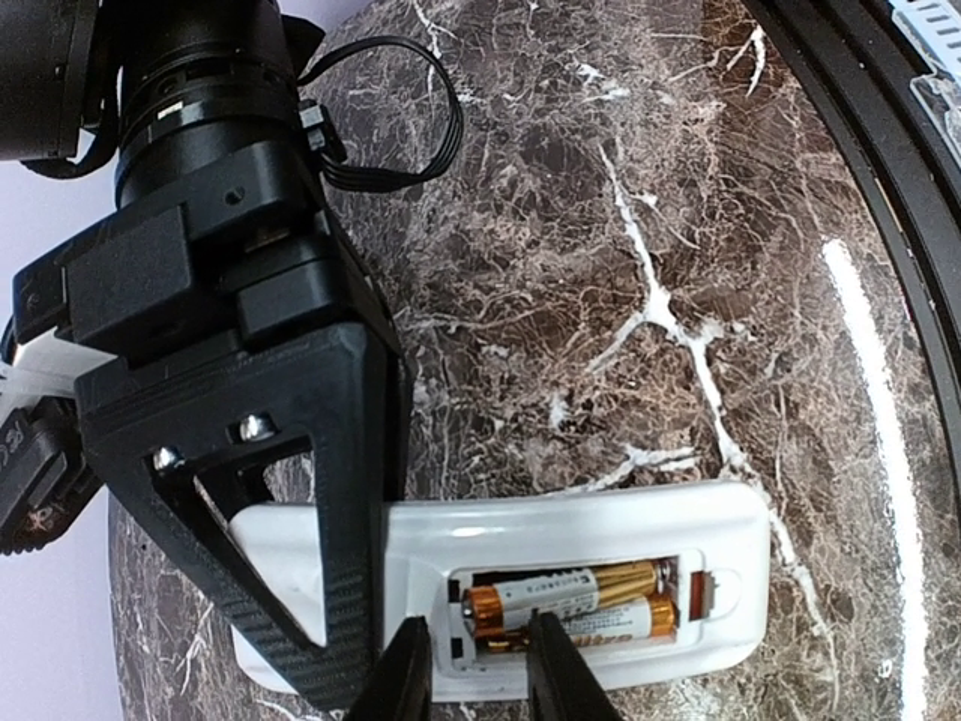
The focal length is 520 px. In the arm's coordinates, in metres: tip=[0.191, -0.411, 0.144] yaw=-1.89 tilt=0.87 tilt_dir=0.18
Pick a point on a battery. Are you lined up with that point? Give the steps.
Battery: pixel (496, 609)
Going straight down, the gripper lands at: (493, 630)
Error right in the image ≈ 0.001 m
Error up in the image ≈ 0.004 m
Image right, in the arm's axes = (cos(yaw), sin(yaw)) = (cos(-1.89), sin(-1.89)) = (-0.314, -0.949)
Image up, in the arm's axes = (-sin(yaw), cos(yaw)) = (0.949, -0.314)
Move = error right × image right + error up × image up = 0.001 × (-0.314, -0.949) + 0.004 × (0.949, -0.314) = (0.003, -0.002) m
Goal = tip + move = (0.191, -0.411) + (0.003, -0.002) = (0.194, -0.413) m
Length of the move = √(0.003² + (-0.002)²) = 0.004 m
Lined up (within 0.02 m)? 0.004 < 0.02, so yes
